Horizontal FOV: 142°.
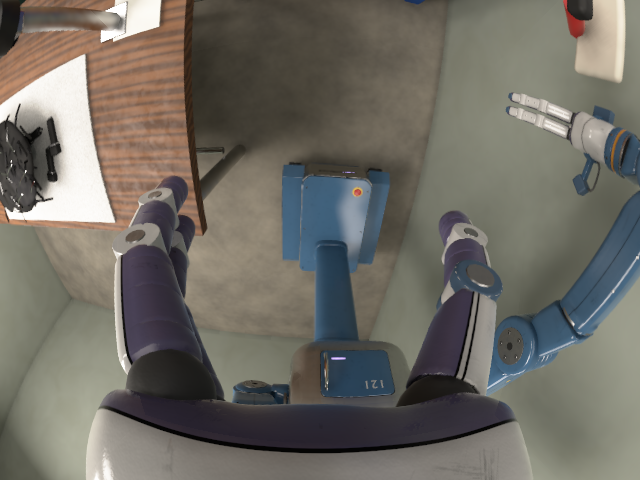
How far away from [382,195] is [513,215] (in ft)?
2.248

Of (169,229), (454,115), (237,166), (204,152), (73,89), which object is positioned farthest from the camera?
(237,166)

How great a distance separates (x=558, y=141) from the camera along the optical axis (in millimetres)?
429

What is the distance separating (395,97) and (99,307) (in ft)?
11.294

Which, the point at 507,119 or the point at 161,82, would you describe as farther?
the point at 507,119

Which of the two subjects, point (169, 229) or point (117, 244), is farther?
point (169, 229)

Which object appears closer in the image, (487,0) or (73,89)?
(73,89)

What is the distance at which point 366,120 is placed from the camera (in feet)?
3.978

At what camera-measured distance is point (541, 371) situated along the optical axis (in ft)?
1.435

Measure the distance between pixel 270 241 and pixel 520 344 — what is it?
1505mm

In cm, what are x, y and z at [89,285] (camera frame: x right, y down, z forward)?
(-247.4, 48.8, 196.4)

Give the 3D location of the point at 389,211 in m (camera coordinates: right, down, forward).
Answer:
(0.421, -0.172, 1.520)

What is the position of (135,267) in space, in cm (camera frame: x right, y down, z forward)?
(-4.8, 0.7, 5.5)

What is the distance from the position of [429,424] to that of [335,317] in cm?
90.9

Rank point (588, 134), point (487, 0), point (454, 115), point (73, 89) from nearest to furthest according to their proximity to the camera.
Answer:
1. point (588, 134)
2. point (73, 89)
3. point (487, 0)
4. point (454, 115)

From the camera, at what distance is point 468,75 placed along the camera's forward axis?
0.804 meters

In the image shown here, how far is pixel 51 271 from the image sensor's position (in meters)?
1.802

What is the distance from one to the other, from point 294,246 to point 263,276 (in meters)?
0.537

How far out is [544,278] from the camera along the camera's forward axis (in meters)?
0.495

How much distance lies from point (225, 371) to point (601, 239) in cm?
238.4

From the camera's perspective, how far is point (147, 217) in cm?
7.7

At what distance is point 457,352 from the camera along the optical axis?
5.3cm

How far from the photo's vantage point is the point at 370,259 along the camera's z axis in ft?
4.813
